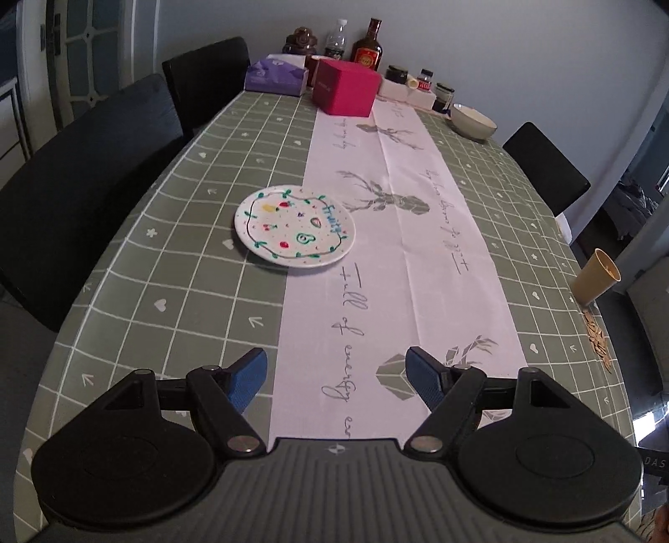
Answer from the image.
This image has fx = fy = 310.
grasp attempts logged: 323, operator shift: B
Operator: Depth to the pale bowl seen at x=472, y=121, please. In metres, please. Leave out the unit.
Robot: 0.731
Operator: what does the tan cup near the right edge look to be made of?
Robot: paper or cardboard
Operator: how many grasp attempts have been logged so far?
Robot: 323 grasp attempts have been logged.
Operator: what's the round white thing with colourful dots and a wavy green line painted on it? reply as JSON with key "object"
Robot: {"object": "plate"}
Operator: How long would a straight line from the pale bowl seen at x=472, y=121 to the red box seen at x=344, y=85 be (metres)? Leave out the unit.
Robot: 0.388
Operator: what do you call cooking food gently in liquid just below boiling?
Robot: simmering
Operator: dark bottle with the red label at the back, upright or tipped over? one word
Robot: upright
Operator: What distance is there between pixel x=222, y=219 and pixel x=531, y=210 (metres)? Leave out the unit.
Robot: 0.610
